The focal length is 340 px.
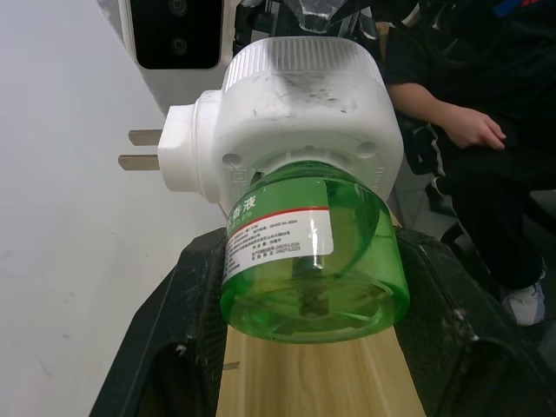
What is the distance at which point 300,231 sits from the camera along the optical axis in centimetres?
6.6

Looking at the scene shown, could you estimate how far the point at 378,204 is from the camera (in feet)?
0.247

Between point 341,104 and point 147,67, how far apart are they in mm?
102

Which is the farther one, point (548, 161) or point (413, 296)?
point (548, 161)

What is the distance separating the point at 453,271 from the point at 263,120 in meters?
0.054

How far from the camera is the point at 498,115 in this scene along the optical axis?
85.9cm

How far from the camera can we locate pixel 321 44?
0.098 meters

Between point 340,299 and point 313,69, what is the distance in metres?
0.060

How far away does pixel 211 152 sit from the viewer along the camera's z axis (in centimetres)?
9.3

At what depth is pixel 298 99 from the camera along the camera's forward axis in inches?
3.35

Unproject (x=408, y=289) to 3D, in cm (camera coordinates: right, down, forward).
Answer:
(2.9, 1.8, 7.4)

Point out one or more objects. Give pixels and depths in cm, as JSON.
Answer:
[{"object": "green liquid bottle", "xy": [313, 261], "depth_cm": 6.2}]

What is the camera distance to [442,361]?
0.062 meters

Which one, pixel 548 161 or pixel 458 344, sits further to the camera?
pixel 548 161

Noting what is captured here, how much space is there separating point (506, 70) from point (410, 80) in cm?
22.7

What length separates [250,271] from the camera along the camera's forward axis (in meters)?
0.066

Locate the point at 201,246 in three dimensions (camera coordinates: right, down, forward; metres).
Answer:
(-0.017, 0.009, 0.078)
